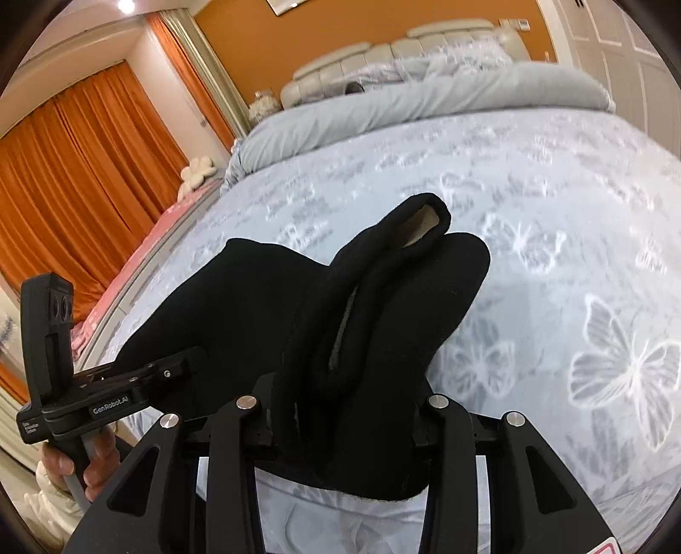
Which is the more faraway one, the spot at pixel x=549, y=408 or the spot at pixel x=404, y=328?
The spot at pixel x=549, y=408.

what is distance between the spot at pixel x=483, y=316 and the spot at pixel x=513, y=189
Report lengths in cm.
23.7 cm.

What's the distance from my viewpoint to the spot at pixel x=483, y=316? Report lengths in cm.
21.7 cm.

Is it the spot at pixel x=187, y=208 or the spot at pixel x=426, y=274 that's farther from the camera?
The spot at pixel x=187, y=208.

